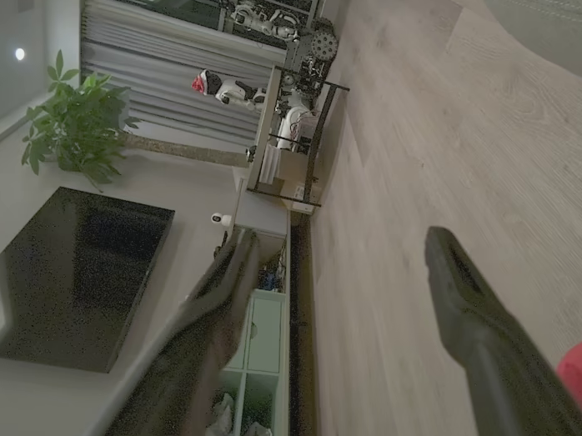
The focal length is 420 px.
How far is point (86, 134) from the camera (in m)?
2.889
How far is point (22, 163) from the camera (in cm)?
288.2
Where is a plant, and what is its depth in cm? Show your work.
Position in the image: (73, 137)
Endpoints: (62, 169), (98, 77)
Size in pixels = √((98 − 62)² + (169 − 77)²) = 99 px
True size ≈ 69.3 cm
Depth = focal length × true size / size in pixels = 420 × 69.3 / 99 = 294.0 cm
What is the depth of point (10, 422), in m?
1.599
